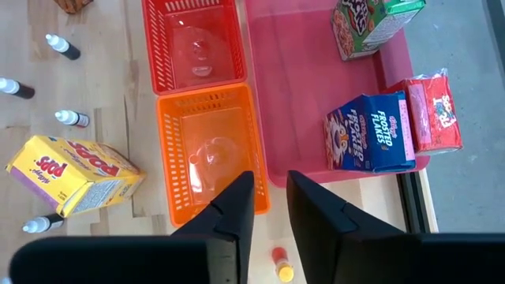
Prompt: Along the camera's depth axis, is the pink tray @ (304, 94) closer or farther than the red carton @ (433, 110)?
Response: farther

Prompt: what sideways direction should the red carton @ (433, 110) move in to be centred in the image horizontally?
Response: left

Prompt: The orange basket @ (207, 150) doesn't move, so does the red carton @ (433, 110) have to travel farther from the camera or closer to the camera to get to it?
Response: farther

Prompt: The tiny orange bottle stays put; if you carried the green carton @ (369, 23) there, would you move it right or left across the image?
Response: left

